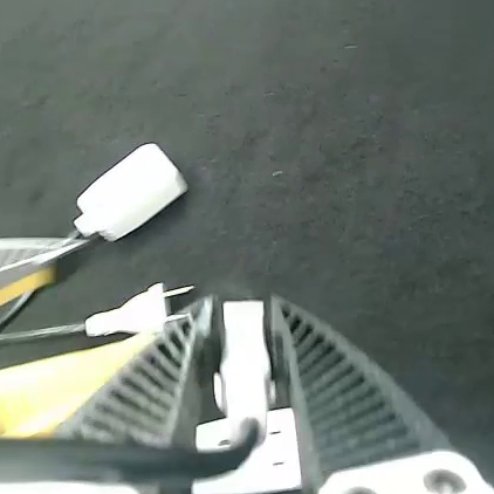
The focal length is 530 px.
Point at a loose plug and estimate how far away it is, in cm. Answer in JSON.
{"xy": [136, 310], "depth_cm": 26.8}
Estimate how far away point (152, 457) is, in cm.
8.2
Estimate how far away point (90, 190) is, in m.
0.295
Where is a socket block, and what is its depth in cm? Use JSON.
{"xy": [131, 192], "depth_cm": 28.9}
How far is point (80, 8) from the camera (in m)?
0.383
